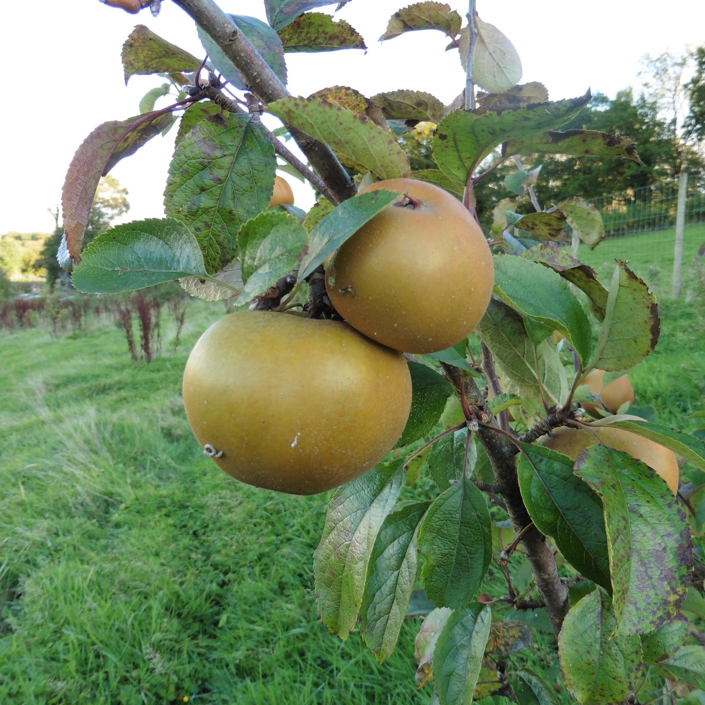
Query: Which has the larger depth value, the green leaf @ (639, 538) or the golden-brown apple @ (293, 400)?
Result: The green leaf.
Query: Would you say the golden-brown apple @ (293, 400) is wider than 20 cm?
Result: No.
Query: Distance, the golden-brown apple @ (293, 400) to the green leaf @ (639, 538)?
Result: 15.6 cm.
